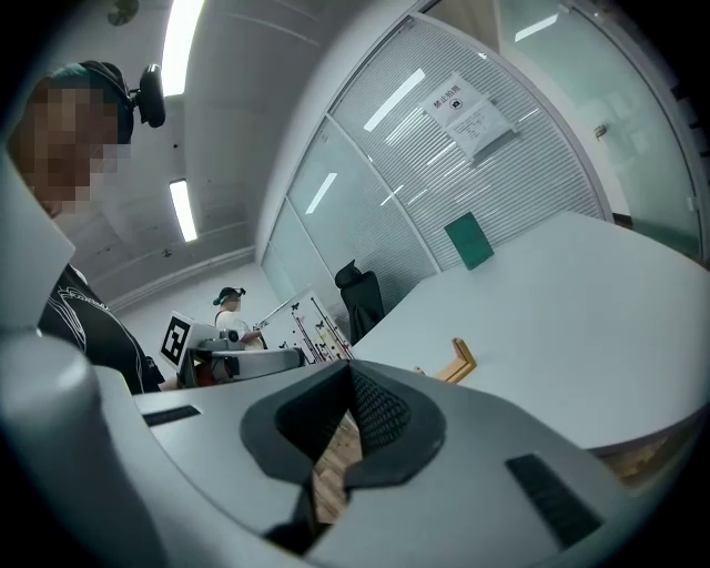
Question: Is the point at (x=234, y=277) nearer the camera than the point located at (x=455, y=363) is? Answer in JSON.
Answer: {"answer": false}

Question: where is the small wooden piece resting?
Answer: the wooden piece is on the white table.

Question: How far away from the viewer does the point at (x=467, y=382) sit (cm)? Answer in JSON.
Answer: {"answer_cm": 24}

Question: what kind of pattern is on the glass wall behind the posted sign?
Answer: thin horizontal stripes

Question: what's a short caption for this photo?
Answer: gripper view of an office with glass walls

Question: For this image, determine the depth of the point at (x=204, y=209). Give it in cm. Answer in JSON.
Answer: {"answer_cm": 250}

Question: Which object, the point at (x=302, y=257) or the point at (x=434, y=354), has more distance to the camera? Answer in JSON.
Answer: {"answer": "point at (x=302, y=257)"}

